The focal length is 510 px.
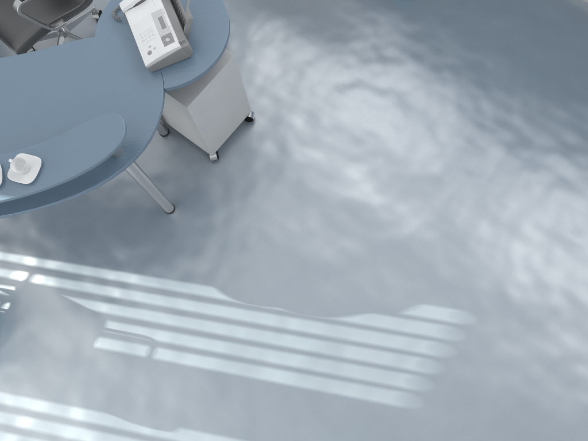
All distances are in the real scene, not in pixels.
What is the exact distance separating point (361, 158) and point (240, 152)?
70cm

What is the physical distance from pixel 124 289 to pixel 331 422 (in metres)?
1.28

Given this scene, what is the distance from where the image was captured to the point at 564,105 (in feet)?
9.52

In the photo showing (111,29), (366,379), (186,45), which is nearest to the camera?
(186,45)

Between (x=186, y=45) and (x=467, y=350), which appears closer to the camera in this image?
(x=186, y=45)

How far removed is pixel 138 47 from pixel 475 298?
6.69 ft

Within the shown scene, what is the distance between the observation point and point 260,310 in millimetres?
2662

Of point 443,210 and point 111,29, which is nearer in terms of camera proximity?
point 111,29

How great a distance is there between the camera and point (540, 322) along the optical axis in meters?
2.55

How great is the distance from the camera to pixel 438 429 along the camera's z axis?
2.44 m

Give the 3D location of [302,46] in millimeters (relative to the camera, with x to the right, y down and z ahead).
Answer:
(55, -1068, 3131)

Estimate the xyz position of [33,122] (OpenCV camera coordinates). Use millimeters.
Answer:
(-1131, -428, 2212)

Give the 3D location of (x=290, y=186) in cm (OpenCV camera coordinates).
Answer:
(-2, -19, 286)

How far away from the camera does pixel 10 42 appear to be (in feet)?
8.99

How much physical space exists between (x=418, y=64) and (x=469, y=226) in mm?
1033

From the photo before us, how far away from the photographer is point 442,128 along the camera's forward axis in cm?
291

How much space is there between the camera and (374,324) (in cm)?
260

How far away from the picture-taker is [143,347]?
2644 millimetres

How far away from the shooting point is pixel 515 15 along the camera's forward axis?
3100 millimetres

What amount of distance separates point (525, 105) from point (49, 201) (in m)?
2.54

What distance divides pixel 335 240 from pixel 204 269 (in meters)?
0.72

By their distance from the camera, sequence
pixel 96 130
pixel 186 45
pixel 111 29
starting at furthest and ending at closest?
1. pixel 111 29
2. pixel 186 45
3. pixel 96 130

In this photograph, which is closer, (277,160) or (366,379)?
(366,379)
